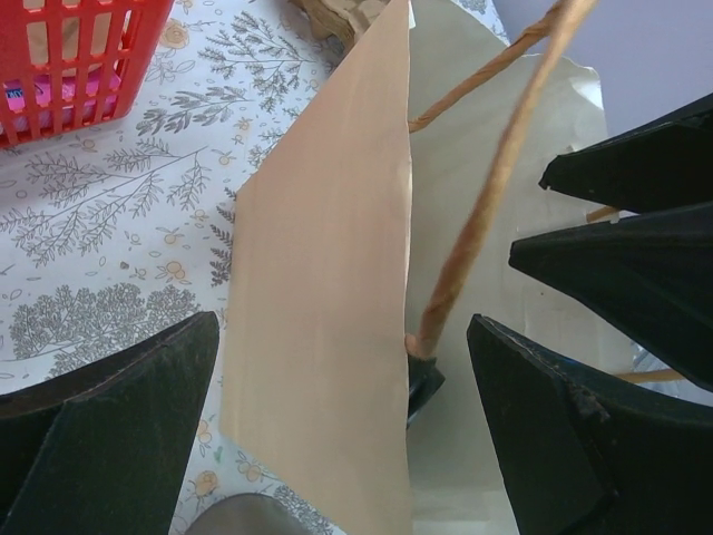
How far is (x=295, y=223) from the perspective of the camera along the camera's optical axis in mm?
244

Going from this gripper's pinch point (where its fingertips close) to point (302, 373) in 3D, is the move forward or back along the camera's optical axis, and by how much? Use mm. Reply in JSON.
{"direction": "forward", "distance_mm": 64}

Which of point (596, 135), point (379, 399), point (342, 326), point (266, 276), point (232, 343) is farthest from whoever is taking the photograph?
point (232, 343)

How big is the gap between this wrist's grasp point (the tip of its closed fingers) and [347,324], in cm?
2.9

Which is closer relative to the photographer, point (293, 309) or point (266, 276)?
point (293, 309)

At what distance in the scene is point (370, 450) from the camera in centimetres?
15.6

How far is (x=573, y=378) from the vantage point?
0.088 metres

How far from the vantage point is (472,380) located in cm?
26.9

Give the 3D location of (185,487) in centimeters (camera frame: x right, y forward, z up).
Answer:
(-12.8, 34.1, -17.0)

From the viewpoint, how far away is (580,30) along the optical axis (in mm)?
582

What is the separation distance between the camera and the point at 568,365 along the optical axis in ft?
0.319

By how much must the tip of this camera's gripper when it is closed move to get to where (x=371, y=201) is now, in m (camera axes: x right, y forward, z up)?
(0.011, 0.021, 0.045)

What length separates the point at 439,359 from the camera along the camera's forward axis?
29.3 cm

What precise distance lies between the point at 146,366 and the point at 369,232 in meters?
0.097

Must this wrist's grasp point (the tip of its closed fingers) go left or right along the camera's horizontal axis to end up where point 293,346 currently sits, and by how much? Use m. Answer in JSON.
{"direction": "left", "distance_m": 0.027}

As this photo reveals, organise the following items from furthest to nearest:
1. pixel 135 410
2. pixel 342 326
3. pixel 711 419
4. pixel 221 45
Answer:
pixel 221 45
pixel 342 326
pixel 135 410
pixel 711 419

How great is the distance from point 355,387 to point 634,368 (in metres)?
0.124

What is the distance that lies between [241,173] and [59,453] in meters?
0.360

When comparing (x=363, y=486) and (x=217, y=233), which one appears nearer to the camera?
(x=363, y=486)

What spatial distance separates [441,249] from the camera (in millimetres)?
307

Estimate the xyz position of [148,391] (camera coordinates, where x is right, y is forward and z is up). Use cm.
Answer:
(-4.4, 9.7, -2.7)

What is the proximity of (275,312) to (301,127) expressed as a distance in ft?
0.359

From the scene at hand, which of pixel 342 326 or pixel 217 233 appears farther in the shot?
pixel 217 233

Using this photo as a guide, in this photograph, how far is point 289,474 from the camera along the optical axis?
0.220 m

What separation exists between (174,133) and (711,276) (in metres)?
0.382

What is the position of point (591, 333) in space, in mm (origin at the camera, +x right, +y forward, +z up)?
(114, 204, -29)
